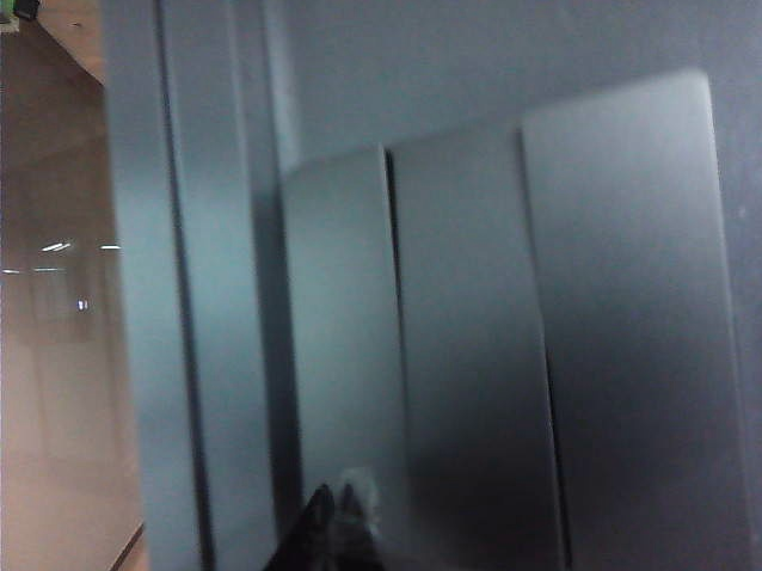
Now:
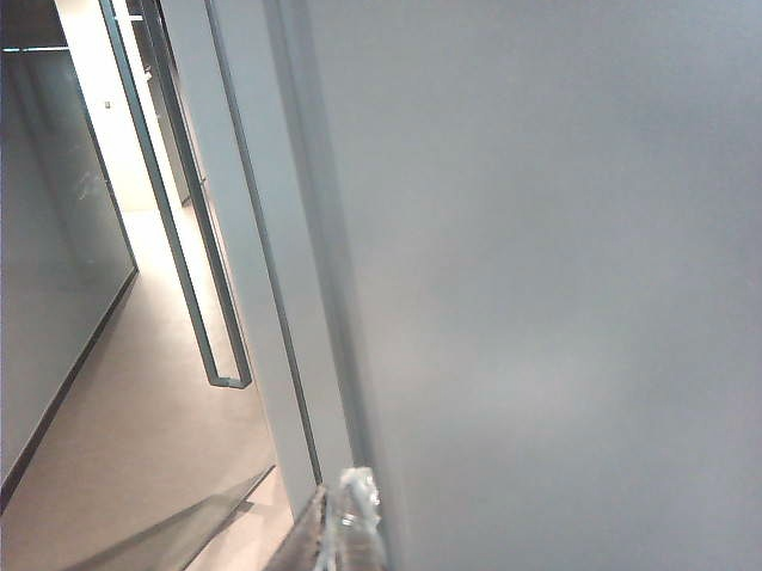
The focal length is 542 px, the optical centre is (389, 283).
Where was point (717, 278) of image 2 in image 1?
out of view
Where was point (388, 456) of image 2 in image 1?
out of view
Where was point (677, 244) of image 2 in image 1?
out of view
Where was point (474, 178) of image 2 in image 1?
out of view
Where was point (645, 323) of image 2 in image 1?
out of view
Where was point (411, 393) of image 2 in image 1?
out of view
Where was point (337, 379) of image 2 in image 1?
out of view
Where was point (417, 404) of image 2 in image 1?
out of view
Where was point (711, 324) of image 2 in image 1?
out of view
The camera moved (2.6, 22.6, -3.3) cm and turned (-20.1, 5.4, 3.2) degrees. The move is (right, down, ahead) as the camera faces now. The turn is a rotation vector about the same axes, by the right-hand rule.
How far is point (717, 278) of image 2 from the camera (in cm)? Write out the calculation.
Same point in image 1: out of view, so can't triangulate
Depth ~ 21.2 cm
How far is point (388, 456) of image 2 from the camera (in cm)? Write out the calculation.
Same point in image 1: out of view, so can't triangulate
Depth ~ 30.4 cm
